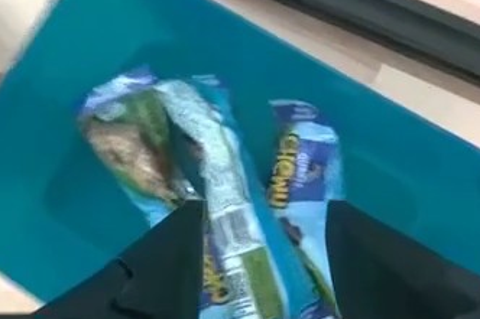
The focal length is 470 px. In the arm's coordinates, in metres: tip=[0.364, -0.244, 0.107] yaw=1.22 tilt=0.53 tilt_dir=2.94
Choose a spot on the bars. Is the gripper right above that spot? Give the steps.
Bars: at (220, 215)
Where the gripper would land: (266, 217)
Gap right in the image ≈ -0.018 m
Gap up in the image ≈ 0.001 m
Image right, in the arm's axes = (cos(yaw), sin(yaw)) = (cos(1.22), sin(1.22)) = (0.344, 0.939)
Image up, in the arm's axes = (-sin(yaw), cos(yaw)) = (-0.939, 0.344)
Move = gap right × image right + gap up × image up = -0.018 × (0.344, 0.939) + 0.001 × (-0.939, 0.344) = (-0.007, -0.017) m
New position = tip + move = (0.364, -0.244) + (-0.007, -0.017) = (0.357, -0.261) m
Length of the move = √((-0.007)² + (-0.017)²) = 0.018 m
Lined up (within 0.02 m)? 0.018 < 0.02, so yes
